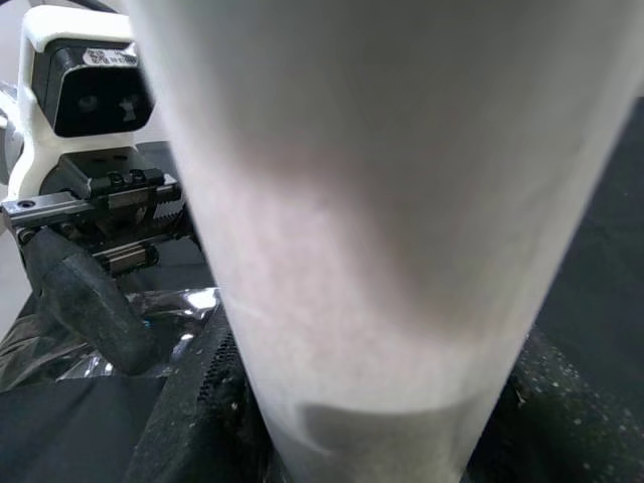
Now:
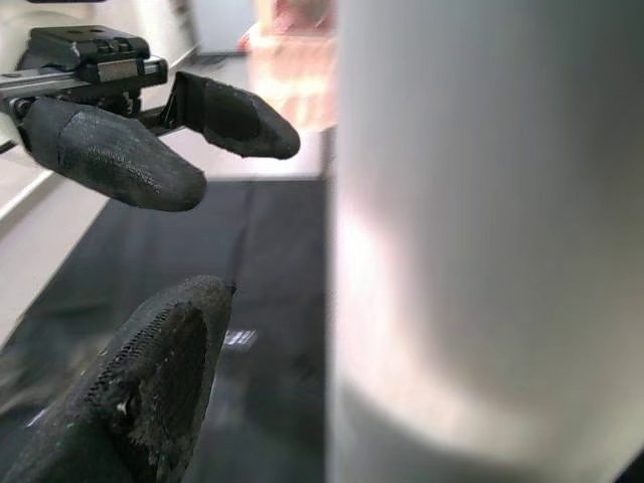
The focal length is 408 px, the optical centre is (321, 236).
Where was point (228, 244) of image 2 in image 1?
hidden
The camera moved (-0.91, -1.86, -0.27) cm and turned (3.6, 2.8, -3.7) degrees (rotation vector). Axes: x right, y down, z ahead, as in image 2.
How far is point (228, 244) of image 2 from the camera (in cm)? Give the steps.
Match in image 1: hidden, so can't triangulate
Depth ≈ 35.2 cm
